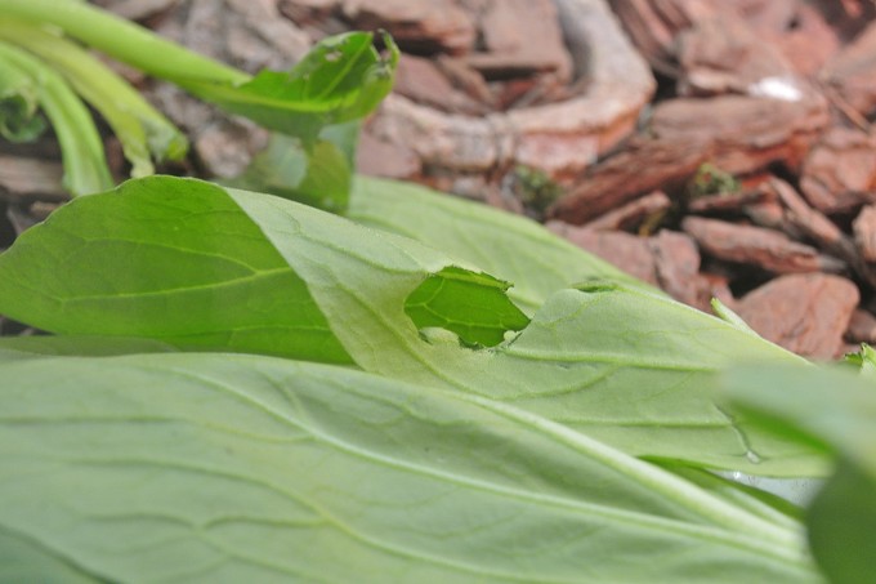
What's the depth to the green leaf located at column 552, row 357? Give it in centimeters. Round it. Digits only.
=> 21
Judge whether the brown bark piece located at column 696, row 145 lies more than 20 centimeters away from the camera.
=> yes
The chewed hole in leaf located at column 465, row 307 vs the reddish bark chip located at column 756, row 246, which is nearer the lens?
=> chewed hole in leaf
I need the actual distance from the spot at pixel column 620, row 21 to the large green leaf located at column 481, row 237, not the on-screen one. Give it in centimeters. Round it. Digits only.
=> 14
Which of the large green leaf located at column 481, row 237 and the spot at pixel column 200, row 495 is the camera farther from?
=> large green leaf located at column 481, row 237
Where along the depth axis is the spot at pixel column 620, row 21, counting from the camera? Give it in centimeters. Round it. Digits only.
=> 41
